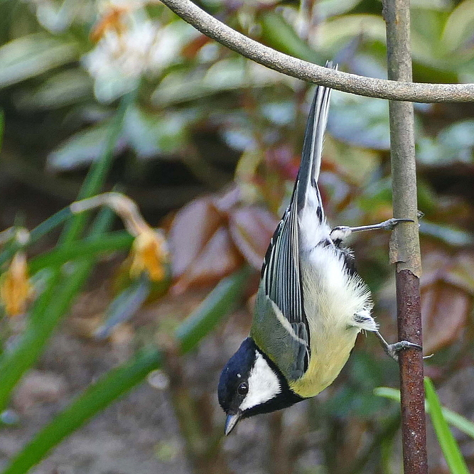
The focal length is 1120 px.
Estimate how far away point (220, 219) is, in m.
0.413
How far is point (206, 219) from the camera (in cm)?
41.2
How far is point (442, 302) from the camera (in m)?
0.404
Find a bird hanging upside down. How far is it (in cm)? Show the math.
Position in the image: (303, 301)
Edges: (277, 409), (331, 65)
Apparent size = sqrt((331 - 277)^2 + (409 - 65)^2) = 348 px
Actual size: about 12.6 cm
Depth = focal length * actual size / apparent size = 1120 * 12.6 / 348 = 40.6 cm
